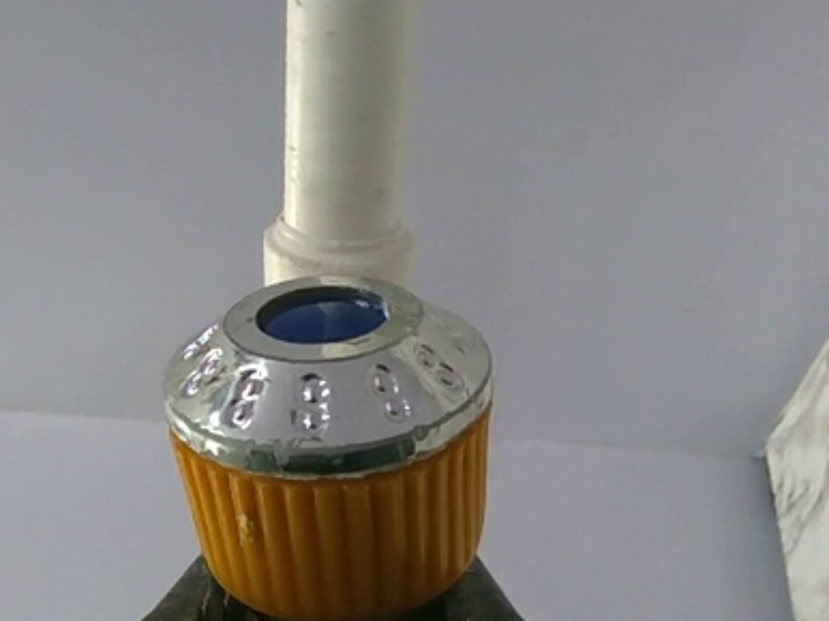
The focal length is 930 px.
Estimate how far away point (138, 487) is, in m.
0.924
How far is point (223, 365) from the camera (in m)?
0.101
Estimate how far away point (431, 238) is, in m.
0.730
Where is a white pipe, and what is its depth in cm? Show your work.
Position in the image: (345, 37)
Endpoints: (285, 101), (405, 105)
Span in pixels = sqrt((405 - 285)**2 + (105 - 101)**2) = 120 px
Physical span ~ 2.4 cm
Distance = focal length * physical span / span in pixels = 930 * 2.4 / 120 = 18.6 cm
